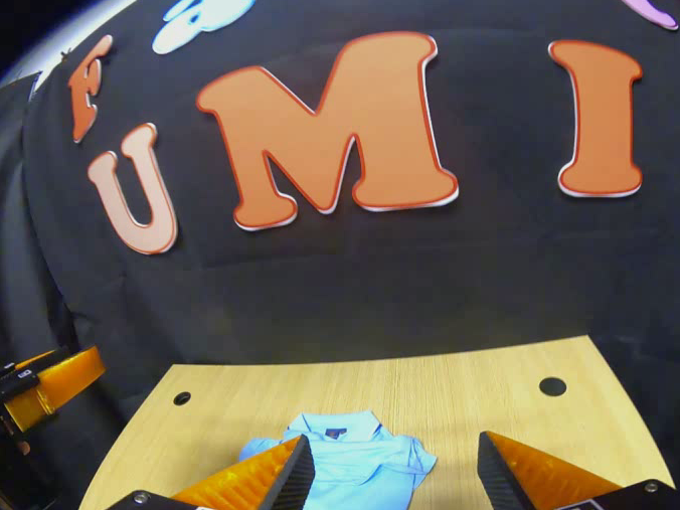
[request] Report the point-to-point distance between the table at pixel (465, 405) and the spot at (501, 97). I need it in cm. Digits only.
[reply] 57.6
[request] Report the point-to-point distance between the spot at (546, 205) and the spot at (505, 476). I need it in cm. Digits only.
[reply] 46.7
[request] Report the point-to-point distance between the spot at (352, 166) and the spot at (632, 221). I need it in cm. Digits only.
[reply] 48.2
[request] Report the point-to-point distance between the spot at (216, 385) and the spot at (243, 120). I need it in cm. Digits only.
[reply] 68.0
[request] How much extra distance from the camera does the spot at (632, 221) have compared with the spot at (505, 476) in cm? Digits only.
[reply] 30.4
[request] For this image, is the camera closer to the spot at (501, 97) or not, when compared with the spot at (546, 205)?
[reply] Yep
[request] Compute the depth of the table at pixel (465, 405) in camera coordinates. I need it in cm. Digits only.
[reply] 48.4
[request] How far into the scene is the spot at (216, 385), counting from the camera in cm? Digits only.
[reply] 71.8
